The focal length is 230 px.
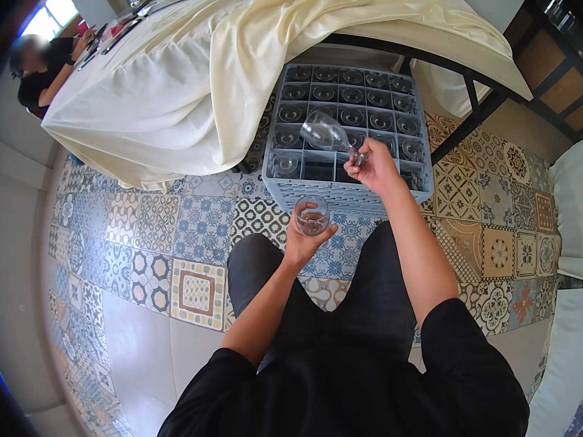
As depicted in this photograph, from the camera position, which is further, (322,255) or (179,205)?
(179,205)

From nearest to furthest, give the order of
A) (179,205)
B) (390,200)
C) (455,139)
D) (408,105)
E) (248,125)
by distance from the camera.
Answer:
(390,200), (248,125), (455,139), (408,105), (179,205)

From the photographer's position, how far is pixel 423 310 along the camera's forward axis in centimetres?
32.7

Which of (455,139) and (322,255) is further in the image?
(322,255)

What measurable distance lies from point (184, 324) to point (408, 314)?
0.95 metres

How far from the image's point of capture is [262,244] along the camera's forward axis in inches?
21.72

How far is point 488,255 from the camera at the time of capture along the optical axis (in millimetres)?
792

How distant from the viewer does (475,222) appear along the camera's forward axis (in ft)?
2.75

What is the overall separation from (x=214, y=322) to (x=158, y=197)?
68.7cm

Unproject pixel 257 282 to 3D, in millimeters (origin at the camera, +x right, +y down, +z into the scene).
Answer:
(-83, 151, 511)

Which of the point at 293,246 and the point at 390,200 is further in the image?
the point at 293,246

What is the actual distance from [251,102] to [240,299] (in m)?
0.45

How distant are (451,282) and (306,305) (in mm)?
360

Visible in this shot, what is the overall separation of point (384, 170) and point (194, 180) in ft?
3.02

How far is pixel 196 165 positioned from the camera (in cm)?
85.1

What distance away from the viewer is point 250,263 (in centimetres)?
54.5

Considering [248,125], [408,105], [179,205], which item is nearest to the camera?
[248,125]

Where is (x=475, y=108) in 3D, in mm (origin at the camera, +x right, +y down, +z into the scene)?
(452, -284, 367)

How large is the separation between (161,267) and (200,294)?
0.838 feet

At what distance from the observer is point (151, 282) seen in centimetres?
94.4

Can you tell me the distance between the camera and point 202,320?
891mm

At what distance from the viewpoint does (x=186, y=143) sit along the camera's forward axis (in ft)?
2.35

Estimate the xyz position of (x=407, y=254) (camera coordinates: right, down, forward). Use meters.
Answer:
(0.219, 0.068, 0.380)
